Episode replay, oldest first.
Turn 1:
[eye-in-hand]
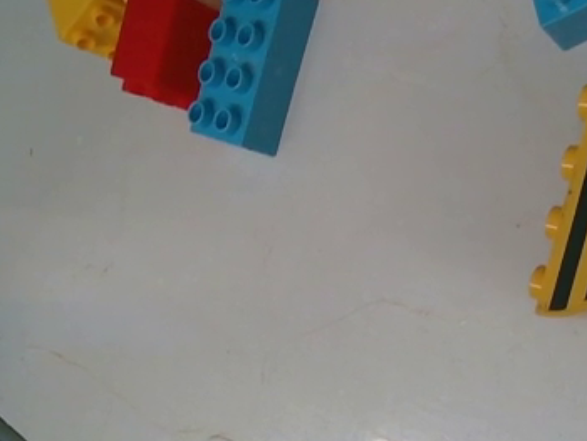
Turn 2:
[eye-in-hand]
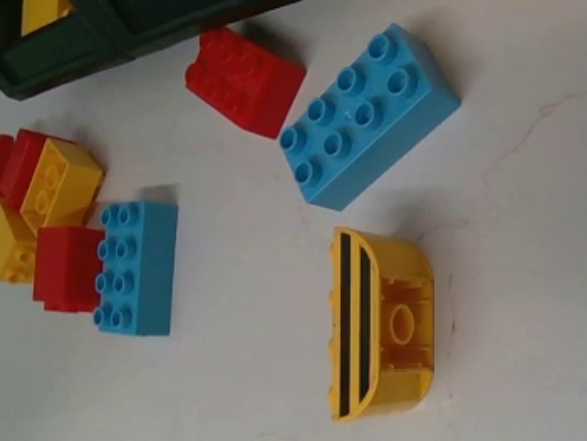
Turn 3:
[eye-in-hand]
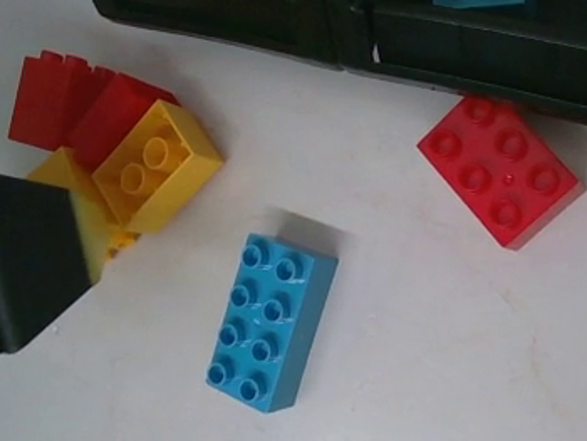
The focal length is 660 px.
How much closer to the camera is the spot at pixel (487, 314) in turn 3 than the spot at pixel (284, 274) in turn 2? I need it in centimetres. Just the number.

4.9

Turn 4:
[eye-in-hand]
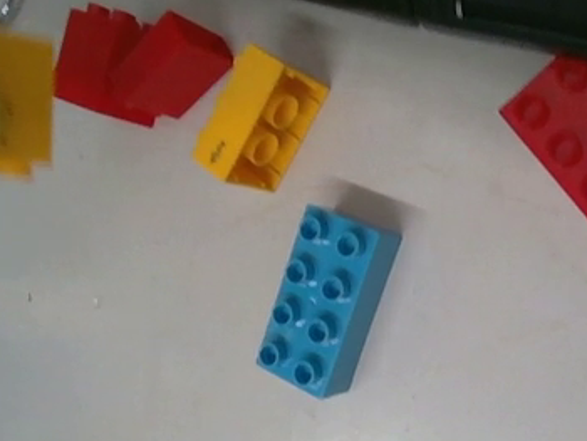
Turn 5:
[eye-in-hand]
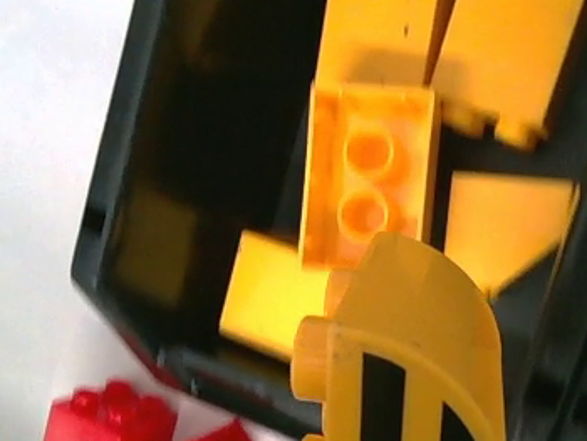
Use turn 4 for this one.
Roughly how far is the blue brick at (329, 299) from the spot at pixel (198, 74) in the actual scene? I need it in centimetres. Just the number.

11.5

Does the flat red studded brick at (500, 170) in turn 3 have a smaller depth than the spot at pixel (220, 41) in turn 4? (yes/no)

Yes

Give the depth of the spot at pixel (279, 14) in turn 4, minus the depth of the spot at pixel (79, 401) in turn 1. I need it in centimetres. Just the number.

-6.2

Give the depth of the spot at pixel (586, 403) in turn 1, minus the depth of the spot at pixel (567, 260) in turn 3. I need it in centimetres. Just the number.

-3.9

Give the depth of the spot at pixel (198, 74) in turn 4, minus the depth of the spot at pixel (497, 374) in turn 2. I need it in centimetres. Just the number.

8.3

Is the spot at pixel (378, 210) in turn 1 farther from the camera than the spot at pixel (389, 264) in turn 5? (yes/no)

Yes

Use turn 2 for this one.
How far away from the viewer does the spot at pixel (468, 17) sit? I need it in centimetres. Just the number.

22.9

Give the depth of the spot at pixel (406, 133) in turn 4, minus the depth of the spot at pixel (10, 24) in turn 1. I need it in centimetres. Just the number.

-18.9

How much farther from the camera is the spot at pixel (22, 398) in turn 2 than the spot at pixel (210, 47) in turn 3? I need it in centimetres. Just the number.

11.8

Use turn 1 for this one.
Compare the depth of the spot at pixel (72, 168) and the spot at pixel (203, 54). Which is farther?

spot at pixel (72, 168)

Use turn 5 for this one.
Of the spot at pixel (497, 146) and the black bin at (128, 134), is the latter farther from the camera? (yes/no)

No

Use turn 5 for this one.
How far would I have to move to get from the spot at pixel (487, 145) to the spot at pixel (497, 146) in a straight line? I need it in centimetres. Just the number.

0.3

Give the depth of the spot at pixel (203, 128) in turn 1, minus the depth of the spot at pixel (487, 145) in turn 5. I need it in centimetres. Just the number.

7.1

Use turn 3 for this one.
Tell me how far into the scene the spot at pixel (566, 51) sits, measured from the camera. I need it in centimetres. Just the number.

18.0

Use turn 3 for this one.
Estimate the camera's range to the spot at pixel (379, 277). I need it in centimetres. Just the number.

25.0

